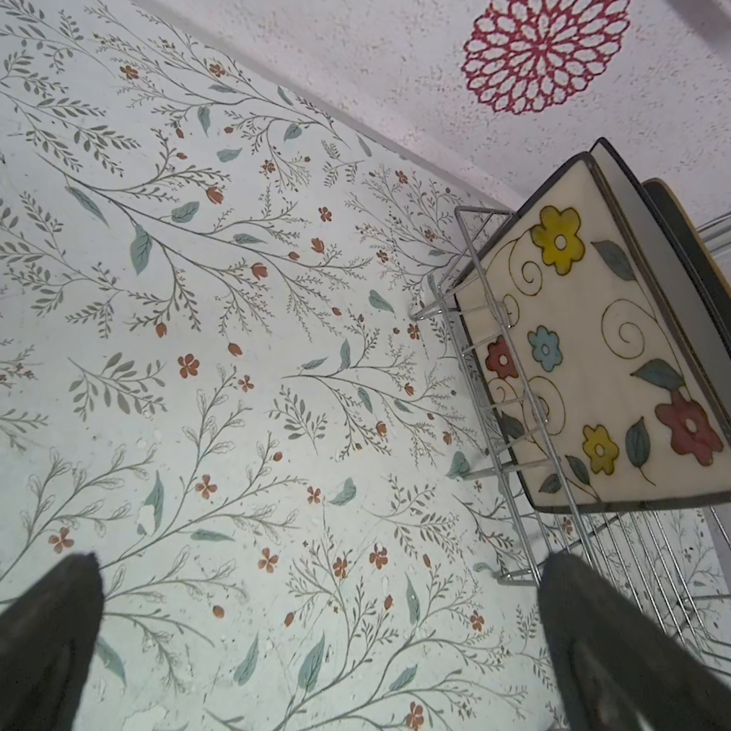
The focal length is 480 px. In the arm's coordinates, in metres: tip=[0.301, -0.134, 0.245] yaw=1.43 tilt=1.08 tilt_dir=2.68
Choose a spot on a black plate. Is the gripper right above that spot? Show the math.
Black plate: pixel (717, 318)
Where the gripper would land: (97, 598)
Error right in the picture ≈ 0.285 m
Error up in the picture ≈ 0.134 m
Picture right, in the arm's axes = (cos(yaw), sin(yaw)) = (cos(1.43), sin(1.43)) = (0.140, 0.990)
Picture up, in the arm's axes = (-sin(yaw), cos(yaw)) = (-0.990, 0.140)
Move = error right × picture right + error up × picture up = 0.285 × (0.140, 0.990) + 0.134 × (-0.990, 0.140) = (-0.093, 0.301) m
Target = tip + move = (0.301, -0.134) + (-0.093, 0.301) = (0.208, 0.167) m
Distance to move = √((-0.093)² + 0.301²) = 0.315 m
Lined up (within 0.02 m)? 0.315 ≥ 0.02, so no
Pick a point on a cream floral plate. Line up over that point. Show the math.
Cream floral plate: pixel (598, 356)
Where the gripper would land: (97, 598)
Error right in the picture ≈ 0.276 m
Error up in the picture ≈ 0.136 m
Picture right, in the arm's axes = (cos(yaw), sin(yaw)) = (cos(1.43), sin(1.43)) = (0.140, 0.990)
Picture up, in the arm's axes = (-sin(yaw), cos(yaw)) = (-0.990, 0.140)
Move = error right × picture right + error up × picture up = 0.276 × (0.140, 0.990) + 0.136 × (-0.990, 0.140) = (-0.096, 0.292) m
Target = tip + move = (0.301, -0.134) + (-0.096, 0.292) = (0.205, 0.158) m
Distance to move = √((-0.096)² + 0.292²) = 0.307 m
Lined up to begin with (within 0.02 m)? 0.307 ≥ 0.02, so no
